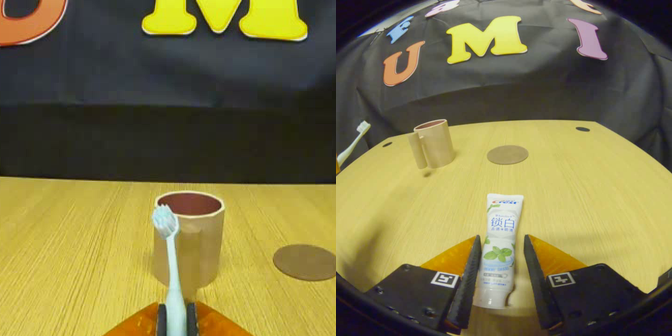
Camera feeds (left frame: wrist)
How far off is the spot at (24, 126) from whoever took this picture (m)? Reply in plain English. The camera is separated from the spot at (24, 126) by 0.682 meters.
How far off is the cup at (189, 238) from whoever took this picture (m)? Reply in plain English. The camera is separated from the cup at (189, 238) by 0.298 meters.
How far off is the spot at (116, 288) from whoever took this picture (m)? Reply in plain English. The camera is separated from the spot at (116, 288) by 0.336 meters.
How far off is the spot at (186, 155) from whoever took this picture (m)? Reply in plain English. The camera is separated from the spot at (186, 155) by 0.703 meters.
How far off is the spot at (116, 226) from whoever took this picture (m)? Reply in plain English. The camera is separated from the spot at (116, 226) by 0.483 meters.
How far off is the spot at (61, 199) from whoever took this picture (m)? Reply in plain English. The camera is separated from the spot at (61, 199) by 0.575 meters.
